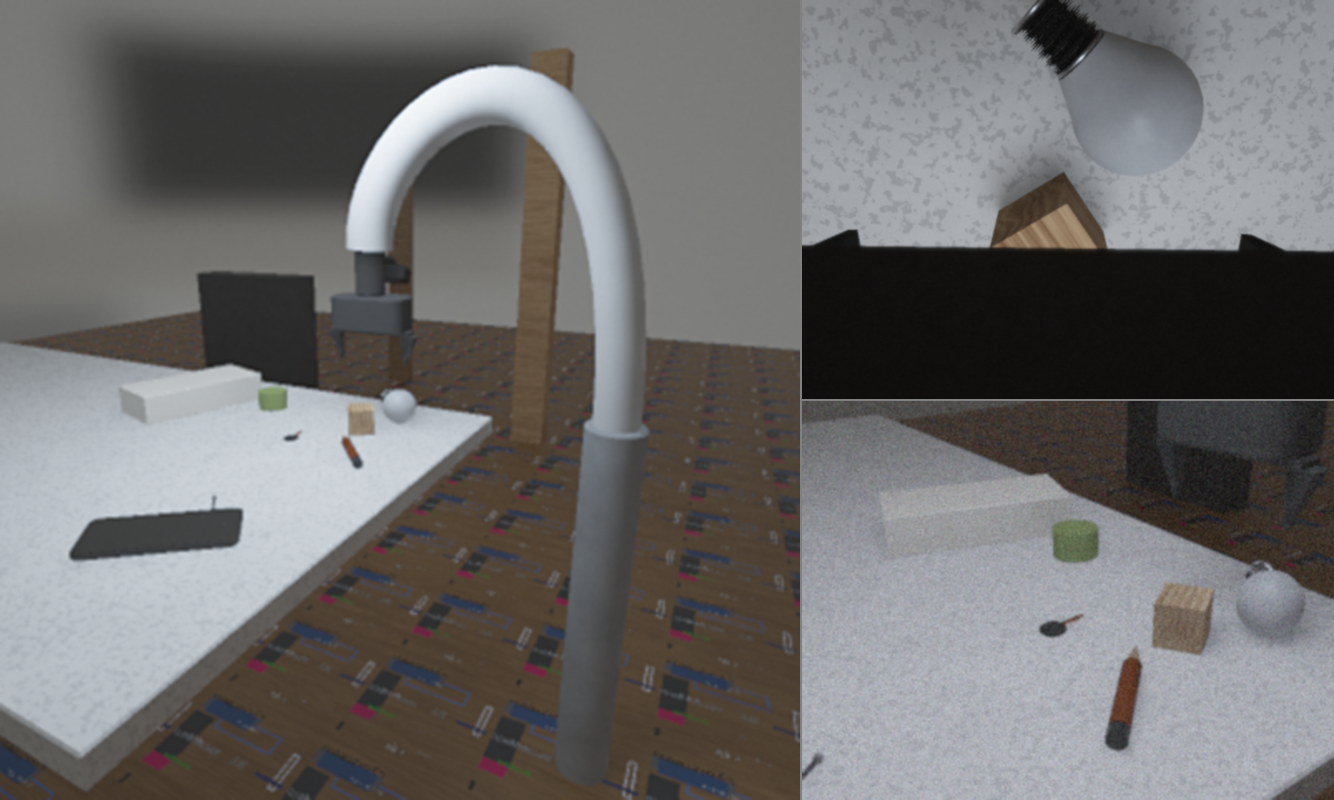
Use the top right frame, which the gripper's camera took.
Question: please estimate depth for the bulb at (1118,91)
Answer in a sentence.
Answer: Looking through the camera, the bulb at (1118,91) is about 16.6 centimetres away.

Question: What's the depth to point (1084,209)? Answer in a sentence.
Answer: The z-distance from the camera to point (1084,209) is 22.2 centimetres.

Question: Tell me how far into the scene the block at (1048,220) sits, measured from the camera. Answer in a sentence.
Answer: The block at (1048,220) has a depth from the camera of 19.4 centimetres.

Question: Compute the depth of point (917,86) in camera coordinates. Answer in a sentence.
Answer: The range from the camera to point (917,86) is 20.9 centimetres.

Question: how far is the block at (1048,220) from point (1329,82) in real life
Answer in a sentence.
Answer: The distance separating point (1329,82) and the block at (1048,220) is roughly 14.5 centimetres.

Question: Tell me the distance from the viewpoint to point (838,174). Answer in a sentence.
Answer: From the viewpoint of this photo, point (838,174) is 22.4 centimetres away.

